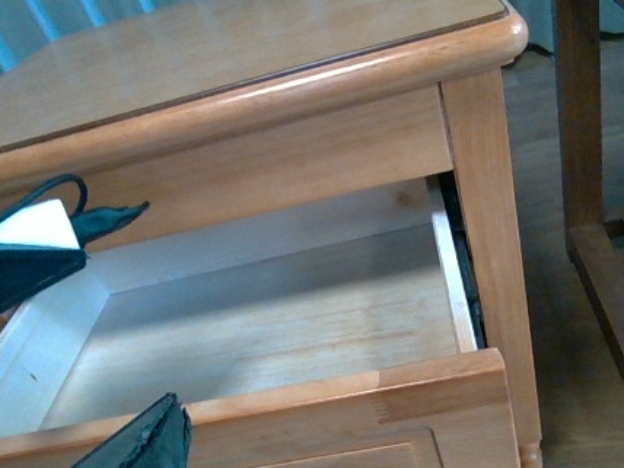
| lateral correction for the charger at x=35, y=225 | Left |
| the charger at x=35, y=225 approach depth from the jaw tips | 0.18 metres |
